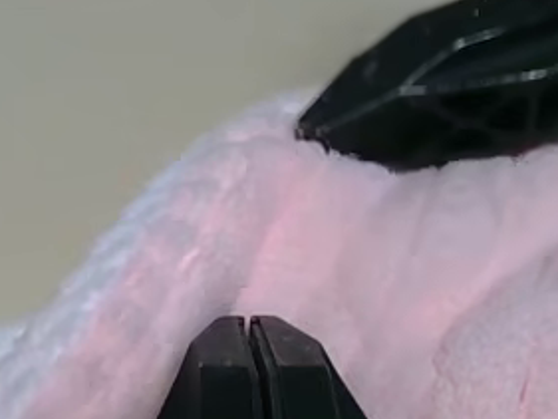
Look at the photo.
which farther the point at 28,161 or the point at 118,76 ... the point at 118,76
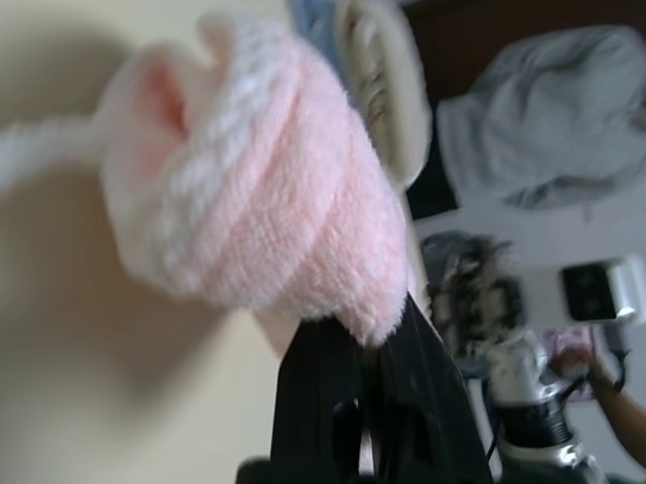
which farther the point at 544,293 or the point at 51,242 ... the point at 544,293
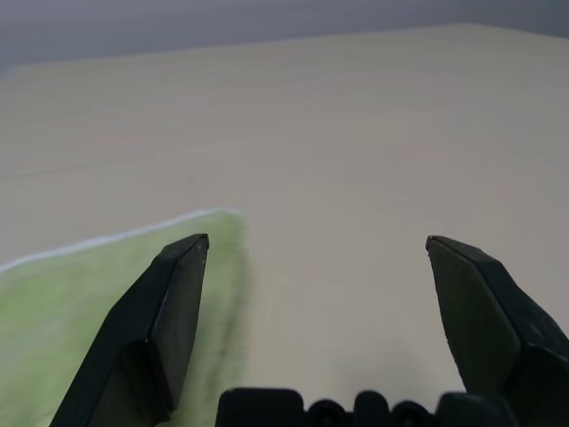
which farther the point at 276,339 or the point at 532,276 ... the point at 532,276
